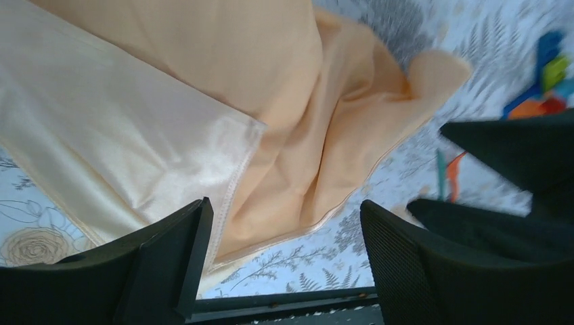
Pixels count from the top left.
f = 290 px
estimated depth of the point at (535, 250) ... 5.0 in
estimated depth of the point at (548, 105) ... 14.5 in
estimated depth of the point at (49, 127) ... 7.1 in
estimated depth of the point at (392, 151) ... 12.8 in
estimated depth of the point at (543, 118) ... 6.9 in
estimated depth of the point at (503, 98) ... 15.0 in
